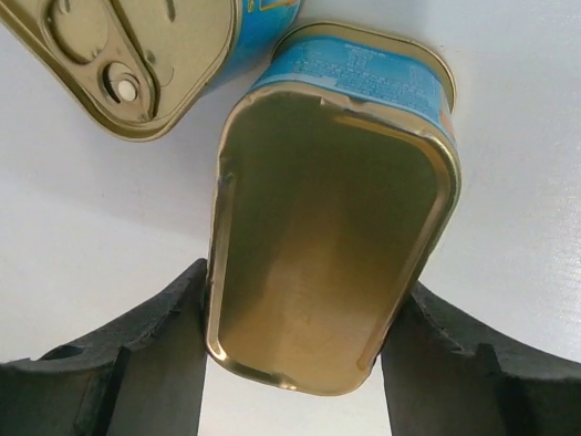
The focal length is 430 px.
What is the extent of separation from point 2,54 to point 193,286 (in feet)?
0.469

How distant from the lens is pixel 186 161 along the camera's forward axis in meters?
0.174

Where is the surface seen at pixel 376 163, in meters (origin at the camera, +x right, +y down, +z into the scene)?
(0.016, -0.010, 0.082)

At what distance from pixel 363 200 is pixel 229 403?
0.212m

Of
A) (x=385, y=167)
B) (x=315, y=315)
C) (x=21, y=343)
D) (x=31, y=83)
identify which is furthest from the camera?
(x=21, y=343)

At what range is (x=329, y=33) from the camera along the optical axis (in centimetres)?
12.5

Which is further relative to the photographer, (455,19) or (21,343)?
(21,343)

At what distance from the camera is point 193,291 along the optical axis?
0.114 metres

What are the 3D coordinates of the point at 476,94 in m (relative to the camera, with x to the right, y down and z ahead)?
(0.053, -0.035, 0.122)

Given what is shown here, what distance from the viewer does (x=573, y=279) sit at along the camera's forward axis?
138 mm

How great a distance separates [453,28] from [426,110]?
4.6 cm

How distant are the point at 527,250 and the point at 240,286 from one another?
0.096 metres

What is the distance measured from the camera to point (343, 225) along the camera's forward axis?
9.1cm

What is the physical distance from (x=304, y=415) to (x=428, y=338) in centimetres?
17.4

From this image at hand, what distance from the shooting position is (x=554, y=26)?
0.107m

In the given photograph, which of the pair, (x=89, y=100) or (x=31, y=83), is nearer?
(x=89, y=100)

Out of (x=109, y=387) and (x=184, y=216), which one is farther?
(x=184, y=216)

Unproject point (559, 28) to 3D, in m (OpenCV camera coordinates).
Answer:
(0.068, -0.048, 0.107)

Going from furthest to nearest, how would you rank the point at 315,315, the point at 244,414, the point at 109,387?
the point at 244,414, the point at 315,315, the point at 109,387

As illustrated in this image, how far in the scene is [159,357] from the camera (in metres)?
0.082

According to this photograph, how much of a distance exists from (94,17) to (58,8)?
0.010 metres

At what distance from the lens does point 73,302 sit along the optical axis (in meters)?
0.263

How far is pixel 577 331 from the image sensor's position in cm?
14.7
